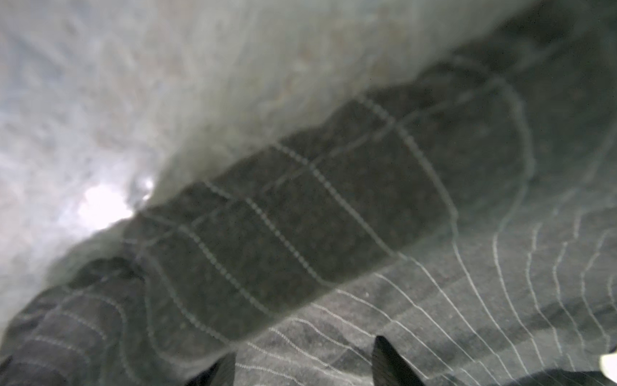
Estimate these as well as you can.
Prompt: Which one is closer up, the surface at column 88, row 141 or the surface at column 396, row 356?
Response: The surface at column 88, row 141.

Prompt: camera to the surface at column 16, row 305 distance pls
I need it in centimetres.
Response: 6.7 cm.

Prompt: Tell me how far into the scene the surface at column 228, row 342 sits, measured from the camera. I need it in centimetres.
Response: 7.3 cm.

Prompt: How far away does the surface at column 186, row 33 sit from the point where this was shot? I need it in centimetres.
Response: 4.8 cm.

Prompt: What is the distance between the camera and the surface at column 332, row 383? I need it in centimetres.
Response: 13.6 cm.

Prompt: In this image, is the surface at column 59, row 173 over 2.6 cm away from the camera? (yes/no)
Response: Yes.

